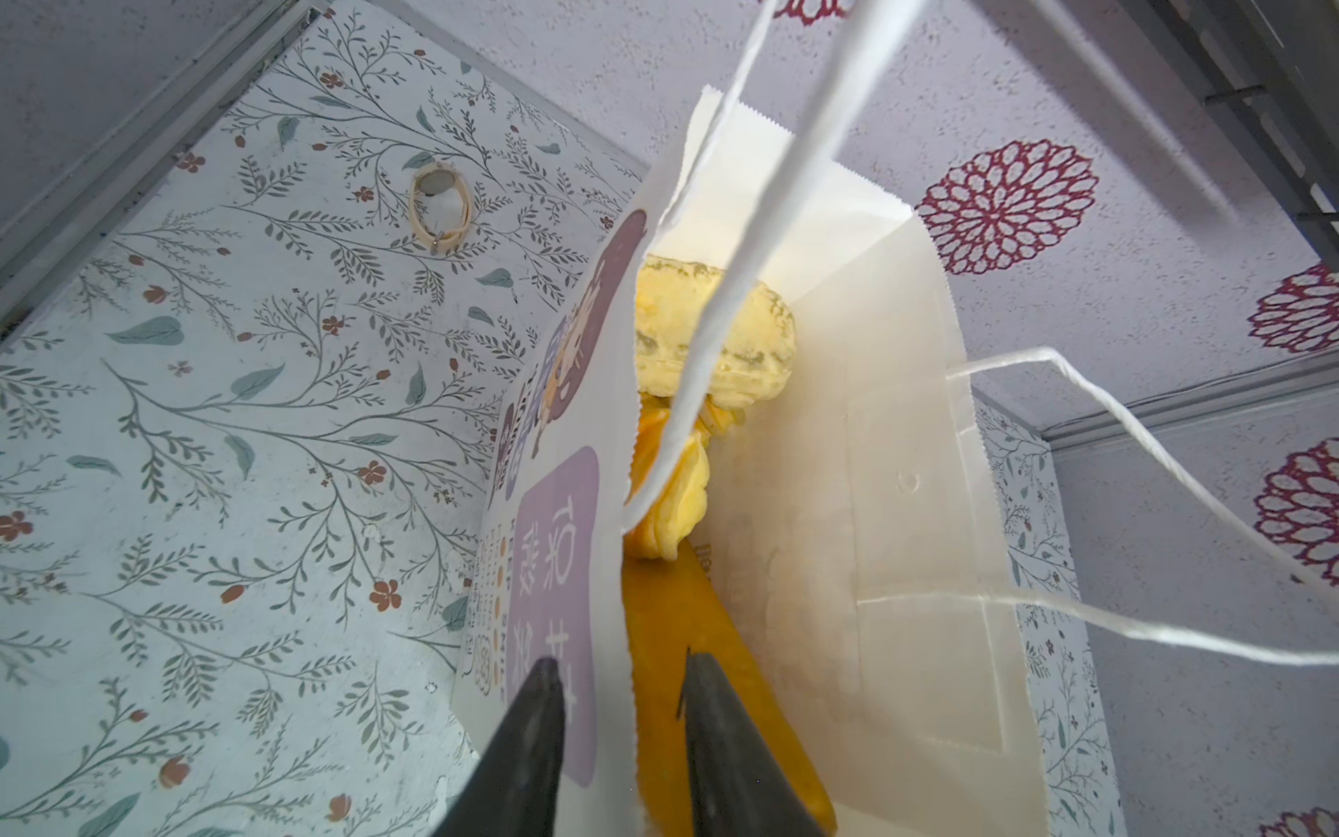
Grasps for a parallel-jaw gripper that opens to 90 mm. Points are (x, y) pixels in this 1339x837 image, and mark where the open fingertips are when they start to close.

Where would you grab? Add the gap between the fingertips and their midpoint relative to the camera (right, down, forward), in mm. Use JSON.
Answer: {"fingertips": [[393, 205], [481, 225]], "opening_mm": 68, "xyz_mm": [-161, -157, 398]}

